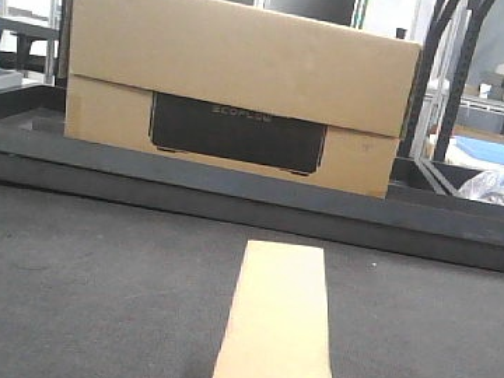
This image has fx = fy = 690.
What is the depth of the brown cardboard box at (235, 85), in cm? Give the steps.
Actual span ≈ 46.1 cm
Edges: (70, 52), (401, 118)
Span in pixels = √((401 − 70)² + (118 − 52)²) = 338 px
Depth = focal length × actual span / span in pixels = 690 × 46.1 / 338 = 94.1 cm
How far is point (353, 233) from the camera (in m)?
1.020
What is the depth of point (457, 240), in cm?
102.9
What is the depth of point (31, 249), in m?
0.790
